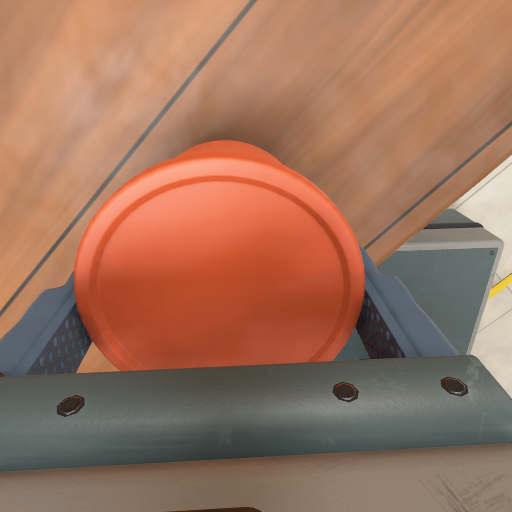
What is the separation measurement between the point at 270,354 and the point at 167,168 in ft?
0.243

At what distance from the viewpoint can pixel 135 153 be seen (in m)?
0.201

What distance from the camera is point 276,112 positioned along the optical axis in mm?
195

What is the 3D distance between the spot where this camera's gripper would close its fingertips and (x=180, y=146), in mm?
79

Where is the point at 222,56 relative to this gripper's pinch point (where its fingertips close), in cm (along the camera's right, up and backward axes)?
(-0.4, 10.3, -1.9)

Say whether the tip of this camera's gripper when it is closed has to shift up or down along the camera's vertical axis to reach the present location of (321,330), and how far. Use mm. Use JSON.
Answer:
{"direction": "down", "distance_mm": 21}

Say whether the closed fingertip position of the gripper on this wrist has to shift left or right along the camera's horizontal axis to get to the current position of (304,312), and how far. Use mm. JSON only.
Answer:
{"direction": "right", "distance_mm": 29}

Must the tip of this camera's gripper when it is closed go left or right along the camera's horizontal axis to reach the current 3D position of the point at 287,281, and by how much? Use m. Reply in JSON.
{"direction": "right", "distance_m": 0.023}

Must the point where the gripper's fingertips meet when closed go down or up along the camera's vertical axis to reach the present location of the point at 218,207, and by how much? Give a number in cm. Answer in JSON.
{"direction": "up", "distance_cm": 1.9}

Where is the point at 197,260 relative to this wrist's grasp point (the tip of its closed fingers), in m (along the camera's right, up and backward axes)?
(-0.005, 0.004, 0.047)

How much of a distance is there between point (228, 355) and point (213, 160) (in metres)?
0.070

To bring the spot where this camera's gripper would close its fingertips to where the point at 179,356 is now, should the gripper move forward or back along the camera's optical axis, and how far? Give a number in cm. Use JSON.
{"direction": "back", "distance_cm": 3.1}

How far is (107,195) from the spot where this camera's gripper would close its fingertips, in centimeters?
9.4

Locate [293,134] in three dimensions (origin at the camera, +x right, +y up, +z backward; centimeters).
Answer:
(2.0, 6.6, -20.1)

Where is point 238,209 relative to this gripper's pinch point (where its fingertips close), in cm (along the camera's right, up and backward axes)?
(0.8, 1.9, 5.4)

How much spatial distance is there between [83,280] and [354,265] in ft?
0.278

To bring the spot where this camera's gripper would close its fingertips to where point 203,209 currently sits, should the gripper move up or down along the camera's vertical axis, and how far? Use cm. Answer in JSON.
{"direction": "up", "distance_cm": 1.9}

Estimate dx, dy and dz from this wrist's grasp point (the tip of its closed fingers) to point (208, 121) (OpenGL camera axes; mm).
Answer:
(-12, 76, -32)

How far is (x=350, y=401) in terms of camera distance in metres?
0.067

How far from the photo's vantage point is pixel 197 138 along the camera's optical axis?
199 mm
